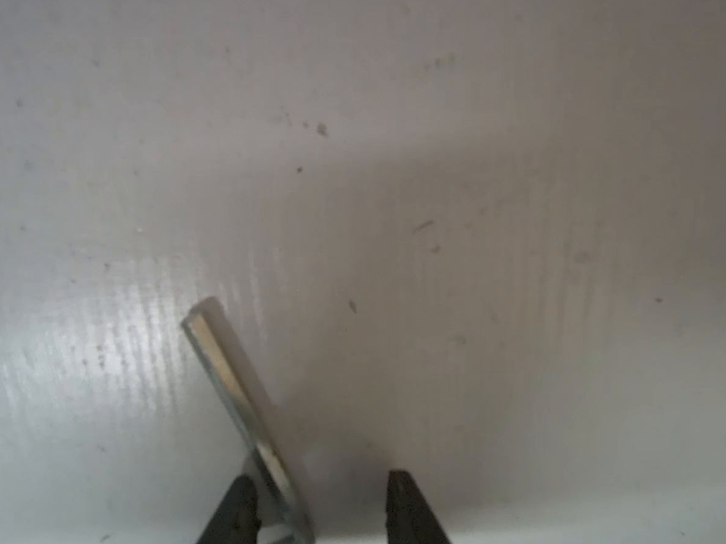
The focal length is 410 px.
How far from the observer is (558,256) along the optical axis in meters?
0.091

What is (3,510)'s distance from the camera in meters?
0.087

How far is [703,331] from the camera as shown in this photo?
0.335 ft

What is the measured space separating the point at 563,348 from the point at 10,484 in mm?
128

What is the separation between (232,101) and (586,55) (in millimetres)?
66

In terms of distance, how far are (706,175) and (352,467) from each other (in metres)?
0.095

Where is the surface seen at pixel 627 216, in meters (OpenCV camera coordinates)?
(0.054, -0.011, 0.091)

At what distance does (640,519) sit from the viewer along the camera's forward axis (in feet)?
0.381

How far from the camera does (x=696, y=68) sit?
0.277 feet

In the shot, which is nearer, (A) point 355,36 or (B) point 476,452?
(A) point 355,36

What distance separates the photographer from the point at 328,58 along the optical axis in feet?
0.239

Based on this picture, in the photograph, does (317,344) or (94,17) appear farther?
(317,344)

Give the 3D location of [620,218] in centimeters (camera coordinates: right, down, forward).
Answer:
(5.2, -1.0, 9.1)

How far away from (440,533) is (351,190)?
0.062 m

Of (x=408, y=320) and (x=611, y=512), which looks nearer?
(x=408, y=320)

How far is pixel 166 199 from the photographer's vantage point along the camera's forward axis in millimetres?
75

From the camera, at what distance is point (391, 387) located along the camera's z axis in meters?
0.094
